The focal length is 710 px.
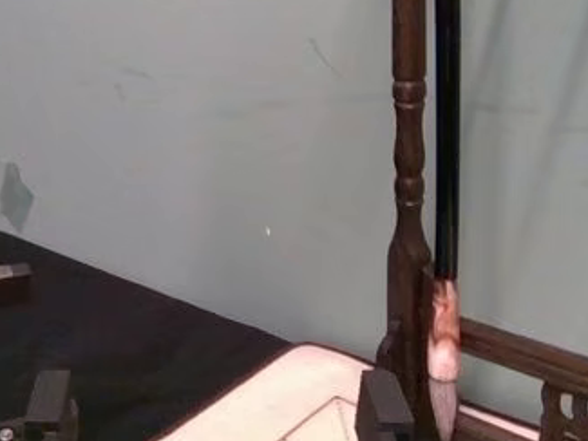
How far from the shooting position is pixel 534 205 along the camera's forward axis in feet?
1.301

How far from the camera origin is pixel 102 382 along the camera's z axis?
0.463 metres

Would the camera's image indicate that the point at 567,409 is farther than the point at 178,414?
No

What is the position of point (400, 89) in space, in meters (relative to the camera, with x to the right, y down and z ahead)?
(0.042, -0.054, 0.294)

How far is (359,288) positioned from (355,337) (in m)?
0.036

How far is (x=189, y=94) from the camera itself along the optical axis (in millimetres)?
509

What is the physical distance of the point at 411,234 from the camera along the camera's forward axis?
313mm

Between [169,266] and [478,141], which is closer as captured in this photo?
[478,141]

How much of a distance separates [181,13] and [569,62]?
256 millimetres

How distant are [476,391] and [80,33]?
39.5 cm

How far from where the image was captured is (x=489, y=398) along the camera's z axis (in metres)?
0.410

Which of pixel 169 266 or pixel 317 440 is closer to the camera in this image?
pixel 317 440

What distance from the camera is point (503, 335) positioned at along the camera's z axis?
0.307 meters

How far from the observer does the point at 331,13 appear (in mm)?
424

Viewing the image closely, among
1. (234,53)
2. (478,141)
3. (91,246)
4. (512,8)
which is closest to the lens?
(512,8)

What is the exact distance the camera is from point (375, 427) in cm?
15.6

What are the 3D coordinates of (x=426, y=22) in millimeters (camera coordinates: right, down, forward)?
(51, -79, 286)

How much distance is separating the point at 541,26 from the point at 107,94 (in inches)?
13.28

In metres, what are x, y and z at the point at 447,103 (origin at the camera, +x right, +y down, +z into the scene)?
(0.057, -0.044, 0.276)

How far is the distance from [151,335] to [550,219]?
27.8 centimetres

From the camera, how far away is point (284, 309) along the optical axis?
1.711ft

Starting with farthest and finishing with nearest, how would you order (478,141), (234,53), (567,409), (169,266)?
(169,266) → (234,53) → (478,141) → (567,409)

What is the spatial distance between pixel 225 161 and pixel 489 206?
186 mm
